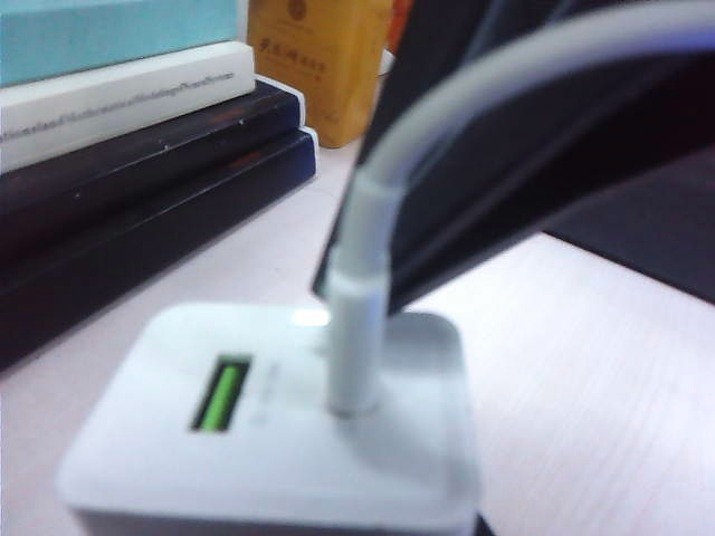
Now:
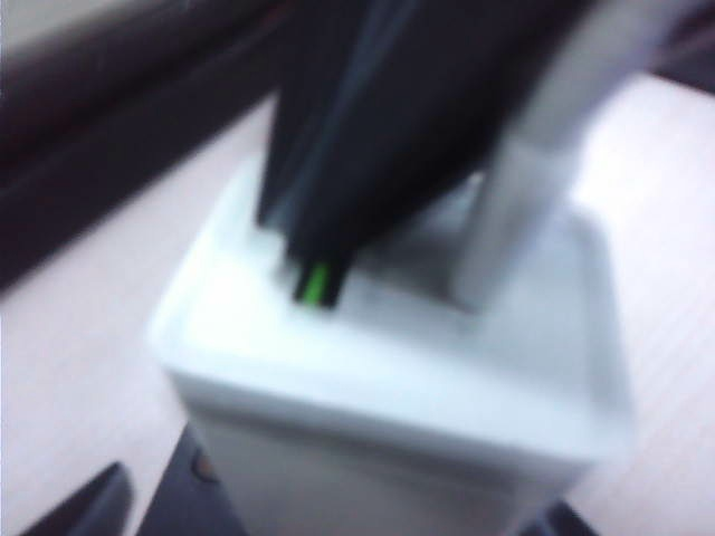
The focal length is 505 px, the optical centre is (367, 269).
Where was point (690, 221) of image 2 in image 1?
[591, 366]
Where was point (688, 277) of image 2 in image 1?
[593, 419]
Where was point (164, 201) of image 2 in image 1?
[103, 327]
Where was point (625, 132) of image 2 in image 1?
[531, 283]
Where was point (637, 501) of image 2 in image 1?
out of view
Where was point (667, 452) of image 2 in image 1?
out of view
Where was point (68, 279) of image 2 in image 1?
out of view
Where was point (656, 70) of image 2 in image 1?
[553, 231]
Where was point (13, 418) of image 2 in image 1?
out of view
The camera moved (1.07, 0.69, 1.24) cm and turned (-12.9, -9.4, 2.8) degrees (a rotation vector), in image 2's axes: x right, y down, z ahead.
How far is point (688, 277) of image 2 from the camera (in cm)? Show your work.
Same point in image 1: (593, 419)
Lens distortion: small
With the camera's turn undone = (593, 419) rotated by (12.9, 9.4, -2.8) degrees = (695, 295)
Parallax in y = 295 - 277 = 18 px
Pixels from centre = 295 - 269 = 26 px
Depth = (focal length × move down - pixels from centre × move ahead) / parallax = (505 × 0.69 - 26 × 1.24) / 18 = (348.45 - 32.24) / 18 = 316.21 / 18 = 17.6 cm
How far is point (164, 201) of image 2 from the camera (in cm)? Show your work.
Same point in image 1: (103, 327)
Lens distortion: small
With the camera's turn undone = (103, 327) rotated by (12.9, 9.4, -2.8) degrees = (202, 223)
Parallax in x = 202 - 164 = 38 px
Pixels from centre = 202 - 367 = -165 px
Depth = (focal length × move right - pixels from centre × move ahead) / parallax = (505 × 1.07 - (-165) × 1.24) / 38 = (540.35 - (-204.6)) / 38 = 744.95 / 38 = 19.6 cm
